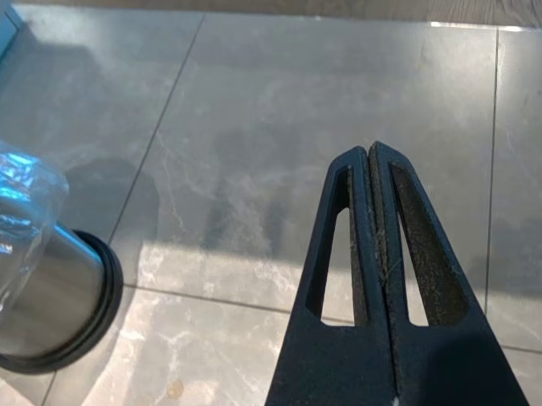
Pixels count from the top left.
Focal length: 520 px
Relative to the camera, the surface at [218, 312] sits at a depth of 76.9 centimeters.
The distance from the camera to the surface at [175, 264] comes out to 81.8 centimeters.
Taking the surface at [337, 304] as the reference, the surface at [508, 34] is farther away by 19.9 centimeters.
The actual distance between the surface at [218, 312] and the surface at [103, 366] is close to 17.5 centimeters.
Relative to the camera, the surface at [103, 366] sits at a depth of 77.0 centimeters.
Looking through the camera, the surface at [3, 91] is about 107.5 centimeters away.
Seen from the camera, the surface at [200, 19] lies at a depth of 106.8 centimeters.
